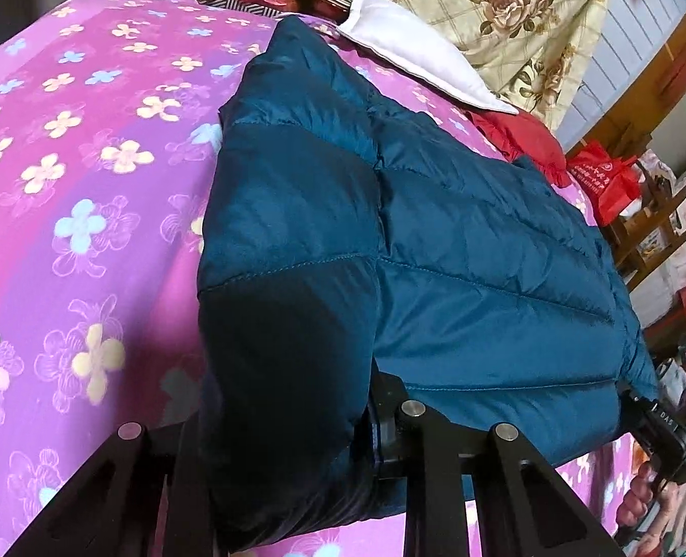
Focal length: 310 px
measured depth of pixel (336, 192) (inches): 5.1
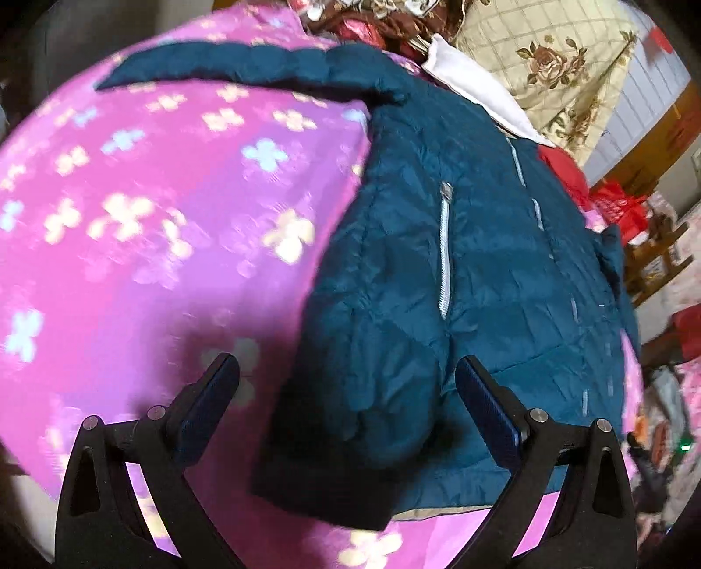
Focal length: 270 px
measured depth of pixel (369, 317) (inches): 5.6
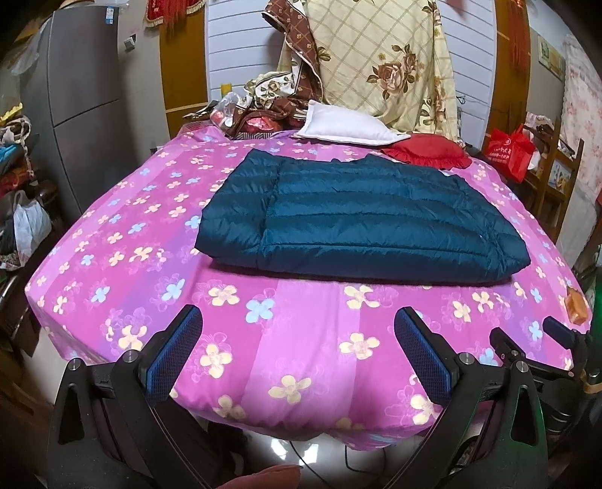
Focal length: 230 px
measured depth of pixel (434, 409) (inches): 6.8
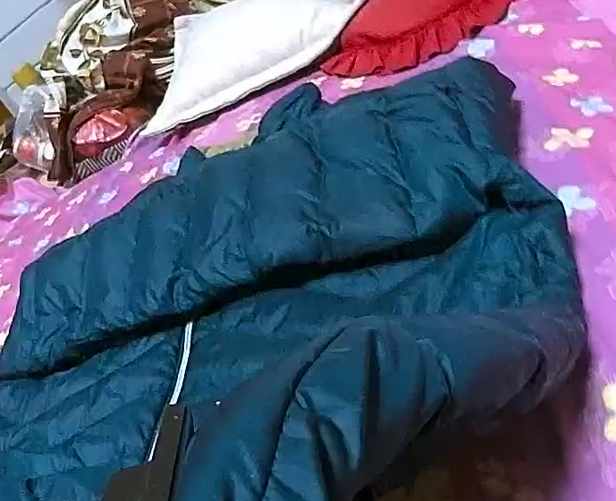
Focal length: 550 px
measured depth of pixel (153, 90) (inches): 43.2
